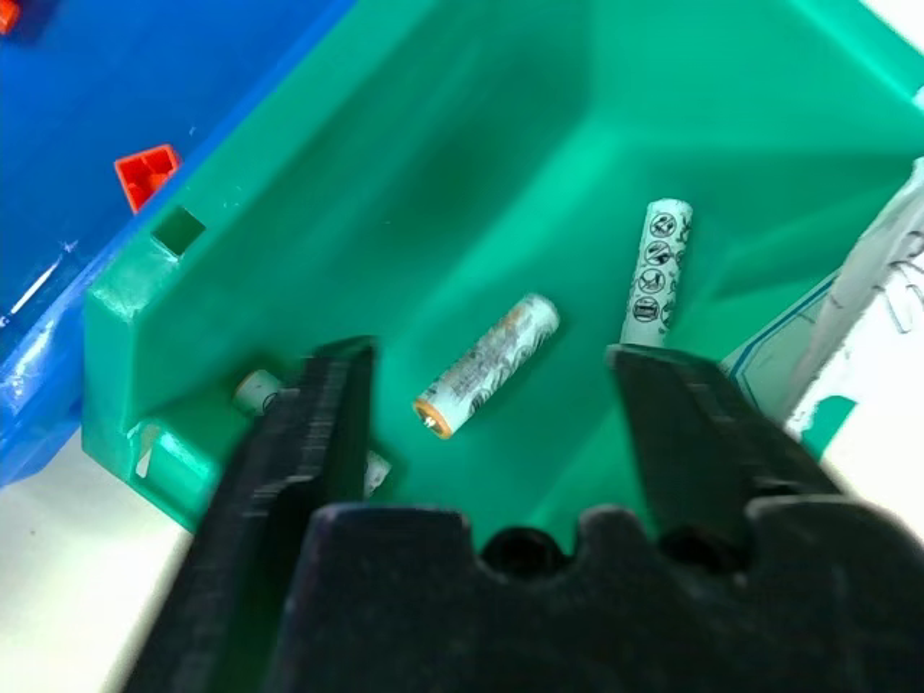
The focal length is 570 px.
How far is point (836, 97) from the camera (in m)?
0.119
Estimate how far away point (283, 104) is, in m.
0.101
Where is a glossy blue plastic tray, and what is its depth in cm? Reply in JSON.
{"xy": [107, 80], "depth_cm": 18.3}
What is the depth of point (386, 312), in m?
0.184
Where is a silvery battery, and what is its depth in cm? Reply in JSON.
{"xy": [653, 295], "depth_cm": 18.5}
